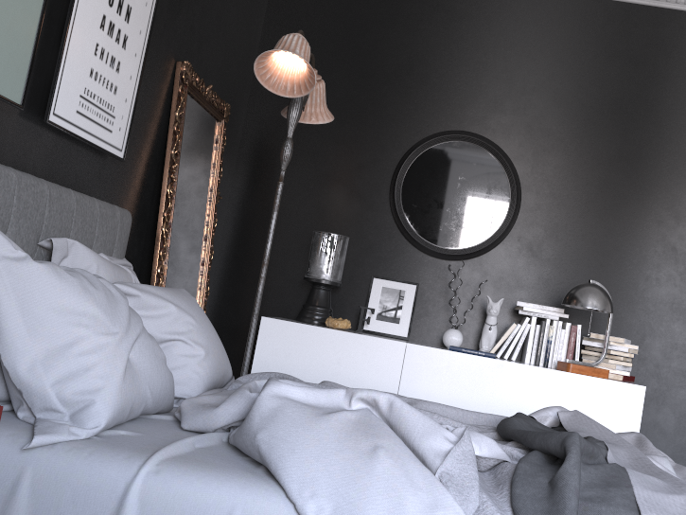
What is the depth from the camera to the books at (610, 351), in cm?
550.6
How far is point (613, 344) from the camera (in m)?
5.525
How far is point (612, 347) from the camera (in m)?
5.499
